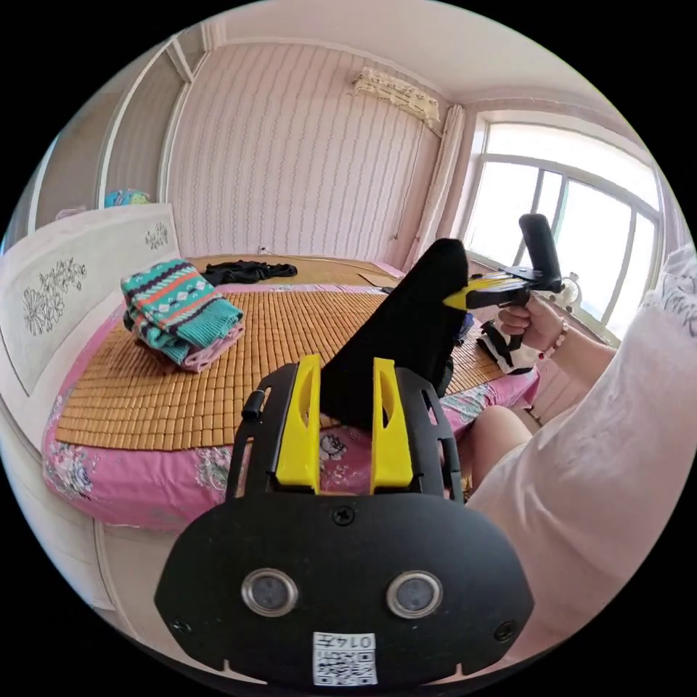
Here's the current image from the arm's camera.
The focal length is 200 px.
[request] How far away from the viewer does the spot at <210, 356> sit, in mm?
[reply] About 610 mm from the camera.
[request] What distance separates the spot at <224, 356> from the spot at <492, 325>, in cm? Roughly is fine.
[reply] Approximately 134 cm.
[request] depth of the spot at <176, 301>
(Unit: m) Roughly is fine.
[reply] About 0.52 m.
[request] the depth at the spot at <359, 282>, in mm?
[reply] Its depth is about 1699 mm.
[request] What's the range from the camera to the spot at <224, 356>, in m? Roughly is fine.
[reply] Roughly 0.65 m from the viewpoint.
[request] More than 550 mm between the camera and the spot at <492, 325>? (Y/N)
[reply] Y.
